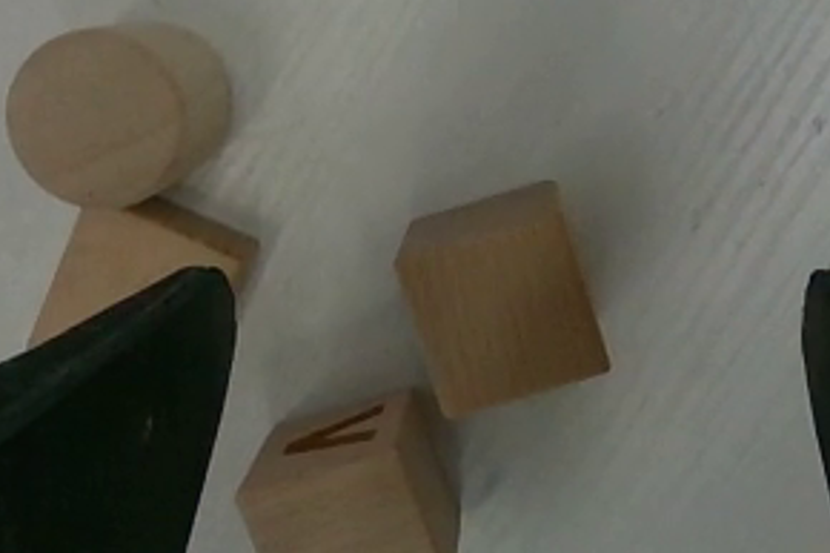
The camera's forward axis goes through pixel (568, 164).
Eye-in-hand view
- How many inches is the wooden cylinder from the camera along each axis? The axes are x forward, y left, z up; give signed x, y, z.
= (7.3, 2.9, 0.4)
